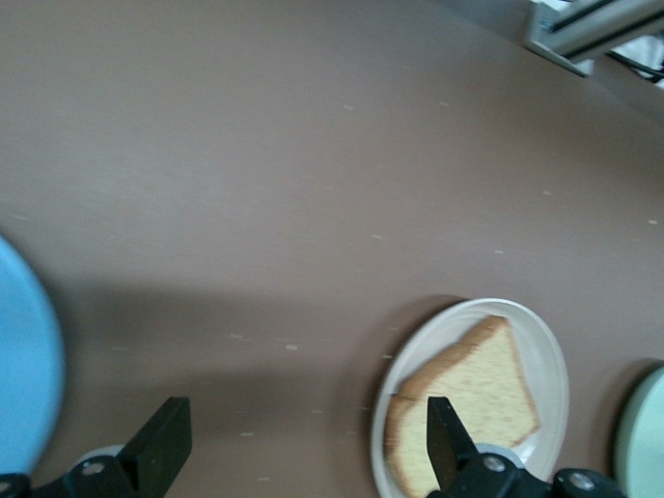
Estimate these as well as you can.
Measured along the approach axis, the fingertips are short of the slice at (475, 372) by 15 cm.
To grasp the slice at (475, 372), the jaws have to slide right.
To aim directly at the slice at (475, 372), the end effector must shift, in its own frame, down.
